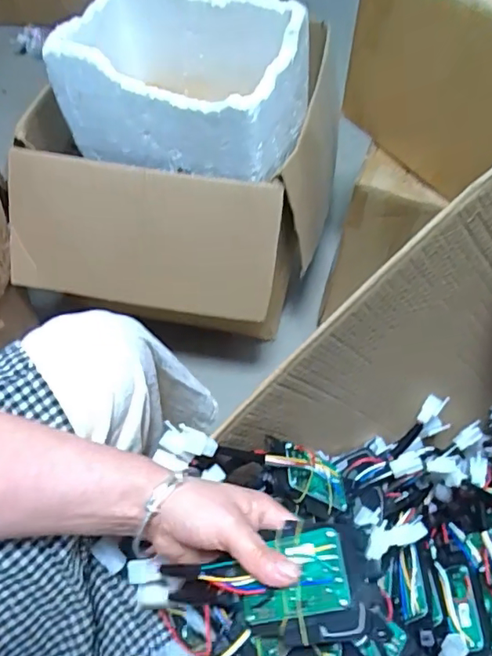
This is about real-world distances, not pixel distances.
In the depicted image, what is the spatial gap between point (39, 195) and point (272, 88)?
0.389m

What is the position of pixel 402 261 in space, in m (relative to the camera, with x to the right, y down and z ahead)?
(0.125, -0.053, 0.436)

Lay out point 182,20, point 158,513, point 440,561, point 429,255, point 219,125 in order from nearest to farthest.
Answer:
point 158,513
point 429,255
point 440,561
point 219,125
point 182,20

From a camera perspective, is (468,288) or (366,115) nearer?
(468,288)

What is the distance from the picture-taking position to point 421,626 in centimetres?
56.0

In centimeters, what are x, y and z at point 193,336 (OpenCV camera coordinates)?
(-10.4, 1.7, 109.5)

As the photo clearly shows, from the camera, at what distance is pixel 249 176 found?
0.779 metres

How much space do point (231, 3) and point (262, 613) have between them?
30.92 inches

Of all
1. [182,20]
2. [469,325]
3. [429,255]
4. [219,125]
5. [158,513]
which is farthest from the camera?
[182,20]

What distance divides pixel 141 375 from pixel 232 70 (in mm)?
632

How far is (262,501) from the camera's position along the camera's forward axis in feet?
1.327

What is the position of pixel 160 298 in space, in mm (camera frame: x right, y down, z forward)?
(-137, -48, 876)

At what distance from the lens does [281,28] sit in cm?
79.6

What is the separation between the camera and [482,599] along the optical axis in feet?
1.822

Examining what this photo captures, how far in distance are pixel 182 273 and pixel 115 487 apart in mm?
513

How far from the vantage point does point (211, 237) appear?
2.713 feet

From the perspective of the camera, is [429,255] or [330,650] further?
[429,255]

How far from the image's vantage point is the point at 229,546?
1.218 feet

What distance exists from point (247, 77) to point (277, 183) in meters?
0.238

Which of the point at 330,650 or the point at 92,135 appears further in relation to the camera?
the point at 92,135

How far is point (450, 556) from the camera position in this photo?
59.1 centimetres

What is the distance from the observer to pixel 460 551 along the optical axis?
1.931 ft

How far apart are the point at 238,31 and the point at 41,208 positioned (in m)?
0.406
